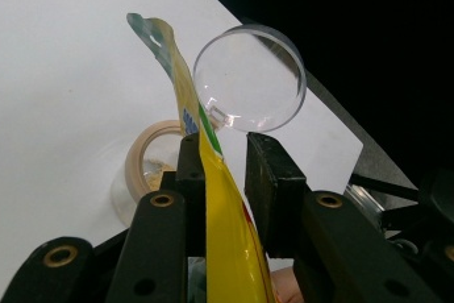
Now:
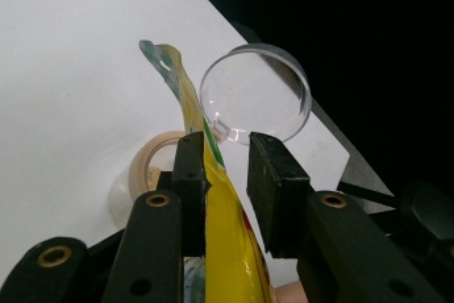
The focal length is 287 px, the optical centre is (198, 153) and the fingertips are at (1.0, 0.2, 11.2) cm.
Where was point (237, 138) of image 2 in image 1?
[234, 125]
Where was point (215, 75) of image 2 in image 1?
[209, 57]
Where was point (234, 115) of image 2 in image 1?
[231, 101]
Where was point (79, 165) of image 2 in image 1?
[81, 159]
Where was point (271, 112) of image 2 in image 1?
[268, 96]
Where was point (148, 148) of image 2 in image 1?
[142, 137]
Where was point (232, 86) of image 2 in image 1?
[227, 69]
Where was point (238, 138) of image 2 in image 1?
[236, 125]
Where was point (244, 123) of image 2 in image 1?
[241, 108]
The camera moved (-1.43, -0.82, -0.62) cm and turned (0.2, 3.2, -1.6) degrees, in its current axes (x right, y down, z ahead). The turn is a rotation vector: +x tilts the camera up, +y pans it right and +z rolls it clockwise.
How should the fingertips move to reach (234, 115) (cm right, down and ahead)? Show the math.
Match in image 1: (231, 101)
Lens distortion: small
Without the rotation = (231, 101) rotated by (-0.2, -3.2, 1.6) degrees = (216, 103)
Parallax in x = 216 - 234 = -18 px
Pixels from centre = 216 - 198 = 18 px
Depth = (focal length * move right - pixels from centre * move ahead) / parallax = (287 * (-1.43) - 18 * (-0.62)) / (-18) = (-410.41 - (-11.16)) / (-18) = -399.25 / (-18) = 22.2 cm
Right of the camera = (x - centre x) * depth / focal length = (234 - 198) * 22.2 / 287 = 2.8 cm
Down from the camera = (y - centre y) * depth / focal length = (115 - 153) * 22.2 / 287 = -2.9 cm
From the fingertips = (right, down, depth) - fingertips = (2.8, -2.9, 22.2) - (1.0, 0.2, 11.2) = (1.8, -3.1, 11.0) cm
Would closing now pinch that exact spot? no
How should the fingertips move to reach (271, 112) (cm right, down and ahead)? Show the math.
Match in image 1: (268, 96)
Lens distortion: small
Without the rotation = (268, 96) rotated by (-0.2, -3.2, 1.6) degrees = (253, 99)
Parallax in x = 253 - 271 = -18 px
Pixels from centre = 253 - 198 = 55 px
Depth = (focal length * move right - pixels from centre * move ahead) / parallax = (287 * (-1.43) - 55 * (-0.62)) / (-18) = (-410.41 - (-34.1)) / (-18) = -376.31 / (-18) = 20.9 cm
Right of the camera = (x - centre x) * depth / focal length = (271 - 198) * 20.9 / 287 = 5.3 cm
Down from the camera = (y - centre y) * depth / focal length = (112 - 153) * 20.9 / 287 = -3.0 cm
From the fingertips = (right, down, depth) - fingertips = (5.3, -3.0, 20.9) - (1.0, 0.2, 11.2) = (4.3, -3.2, 9.7) cm
Would closing now pinch that exact spot? no
